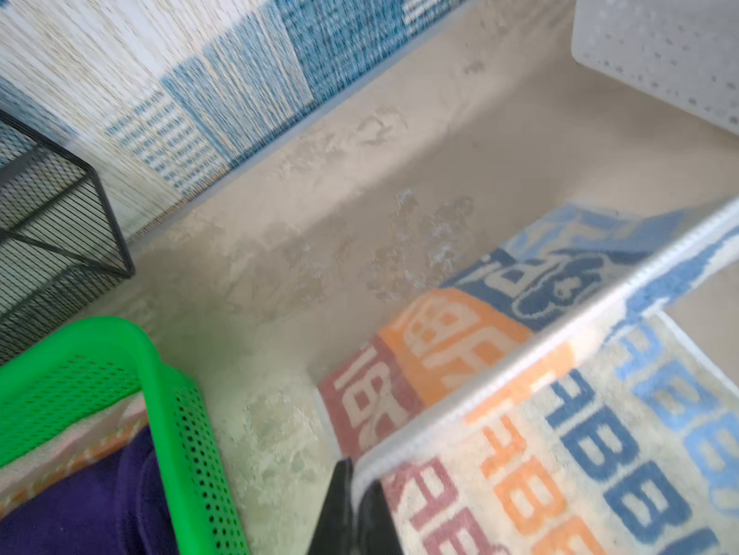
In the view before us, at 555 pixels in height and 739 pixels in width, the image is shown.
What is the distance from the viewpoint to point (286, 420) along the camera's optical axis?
273 mm

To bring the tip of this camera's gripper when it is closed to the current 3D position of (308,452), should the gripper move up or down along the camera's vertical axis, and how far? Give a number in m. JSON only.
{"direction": "down", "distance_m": 0.089}

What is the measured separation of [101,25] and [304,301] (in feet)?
0.859

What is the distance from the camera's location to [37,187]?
0.265 meters

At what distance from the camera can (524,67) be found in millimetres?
332

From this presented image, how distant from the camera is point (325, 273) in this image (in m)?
0.304

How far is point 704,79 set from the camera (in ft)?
0.826

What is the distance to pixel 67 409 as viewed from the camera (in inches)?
10.49

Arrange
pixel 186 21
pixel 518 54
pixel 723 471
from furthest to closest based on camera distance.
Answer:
pixel 518 54 → pixel 186 21 → pixel 723 471

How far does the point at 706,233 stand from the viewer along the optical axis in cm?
10.5

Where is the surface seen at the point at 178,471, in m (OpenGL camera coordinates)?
(-0.112, -0.106, -0.179)

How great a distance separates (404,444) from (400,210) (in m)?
0.247

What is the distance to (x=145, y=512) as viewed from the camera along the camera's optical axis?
194 millimetres

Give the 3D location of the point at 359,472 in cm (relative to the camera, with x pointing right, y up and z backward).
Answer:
(-0.3, -4.8, -8.3)

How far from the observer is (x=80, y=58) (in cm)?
23.3

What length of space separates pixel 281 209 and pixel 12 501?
0.319m

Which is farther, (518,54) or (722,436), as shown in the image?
(518,54)

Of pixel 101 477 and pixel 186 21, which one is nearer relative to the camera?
pixel 101 477

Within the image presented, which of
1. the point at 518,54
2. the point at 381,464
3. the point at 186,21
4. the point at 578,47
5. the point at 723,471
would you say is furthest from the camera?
the point at 518,54

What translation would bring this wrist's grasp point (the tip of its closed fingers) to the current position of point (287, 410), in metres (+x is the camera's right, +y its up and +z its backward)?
(-0.069, -0.061, -0.179)

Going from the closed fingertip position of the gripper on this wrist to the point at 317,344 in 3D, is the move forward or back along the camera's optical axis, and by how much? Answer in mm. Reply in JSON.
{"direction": "forward", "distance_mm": 191}

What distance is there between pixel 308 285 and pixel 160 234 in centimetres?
19.7

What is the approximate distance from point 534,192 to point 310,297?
0.230m

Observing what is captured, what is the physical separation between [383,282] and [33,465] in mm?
343

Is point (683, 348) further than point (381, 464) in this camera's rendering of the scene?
Yes

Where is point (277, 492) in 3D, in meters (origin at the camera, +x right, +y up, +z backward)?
(-0.077, -0.166, -0.258)

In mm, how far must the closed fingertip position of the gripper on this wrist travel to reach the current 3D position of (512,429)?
194
